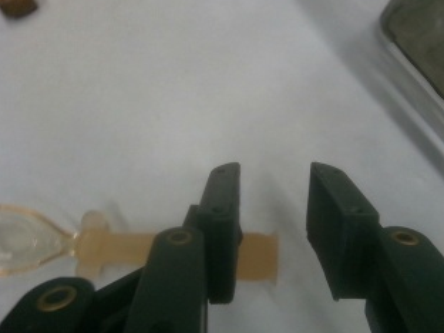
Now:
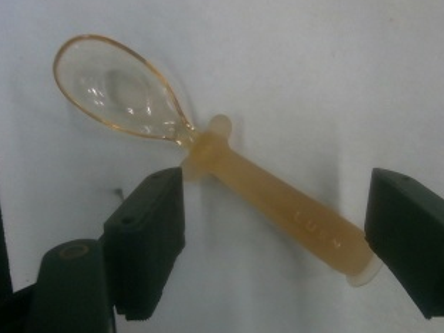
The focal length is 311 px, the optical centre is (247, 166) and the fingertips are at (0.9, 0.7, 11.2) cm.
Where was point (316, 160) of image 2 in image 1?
[193, 198]
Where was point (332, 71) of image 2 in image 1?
[165, 129]
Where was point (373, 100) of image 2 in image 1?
[210, 129]
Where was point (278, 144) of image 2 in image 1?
[154, 205]
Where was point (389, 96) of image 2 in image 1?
[220, 119]
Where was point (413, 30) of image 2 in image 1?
[208, 66]
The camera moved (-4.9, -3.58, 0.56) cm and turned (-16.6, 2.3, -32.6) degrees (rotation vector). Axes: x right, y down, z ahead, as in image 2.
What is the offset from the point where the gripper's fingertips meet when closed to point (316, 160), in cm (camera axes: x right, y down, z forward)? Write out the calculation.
In image 1: (193, 198)
Lens distortion: small
Corrected for the turn = (193, 198) rotated by (16.6, -2.3, 32.6) degrees = (196, 73)
Parallax in x = 196 − 316 = -120 px
Pixels from centre = 196 − 247 = -51 px
Depth = (focal length × move right − pixels from centre × move ahead) / parallax = (311 × (-4.9) − (-51) × 0.56) / (-120) = (-1523.9 − (-28.56)) / (-120) = -1495.34 / (-120) = 12.5 cm
Right of the camera = (x − centre x) × depth / focal length = (316 − 247) × 12.5 / 311 = 2.8 cm
Down from the camera = (y − centre y) × depth / focal length = (160 − 166) × 12.5 / 311 = -0.2 cm
Offset = (right, down, depth) − fingertips = (2.8, -0.2, 12.5) − (0.9, 0.7, 11.2) = (1.9, -0.9, 1.3) cm
Would the fingertips close on that exact spot? maybe
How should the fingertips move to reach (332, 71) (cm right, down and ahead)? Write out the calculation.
In image 1: (165, 129)
Lens distortion: small
Corrected for the turn = (165, 129) rotated by (16.6, -2.3, 32.6) degrees = (207, -13)
Parallax in x = 207 − 332 = -125 px
Pixels from centre = 207 − 247 = -40 px
Depth = (focal length × move right − pixels from centre × move ahead) / parallax = (311 × (-4.9) − (-40) × 0.56) / (-125) = (-1523.9 − (-22.4)) / (-125) = -1501.5 / (-125) = 12.0 cm
Right of the camera = (x − centre x) × depth / focal length = (332 − 247) × 12.0 / 311 = 3.3 cm
Down from the camera = (y − centre y) × depth / focal length = (71 − 166) × 12.0 / 311 = -3.7 cm
Offset = (right, down, depth) − fingertips = (3.3, -3.7, 12.0) − (0.9, 0.7, 11.2) = (2.4, -4.4, 0.8) cm
Would the fingertips close on that exact spot? no
